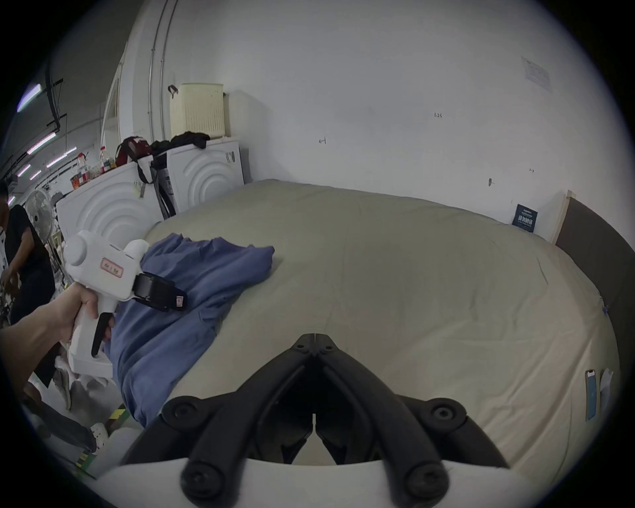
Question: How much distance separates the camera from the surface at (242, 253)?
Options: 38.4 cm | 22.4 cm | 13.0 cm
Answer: 38.4 cm

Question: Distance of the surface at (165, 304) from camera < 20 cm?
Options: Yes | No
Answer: No

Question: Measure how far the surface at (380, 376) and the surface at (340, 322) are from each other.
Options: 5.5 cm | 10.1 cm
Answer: 10.1 cm

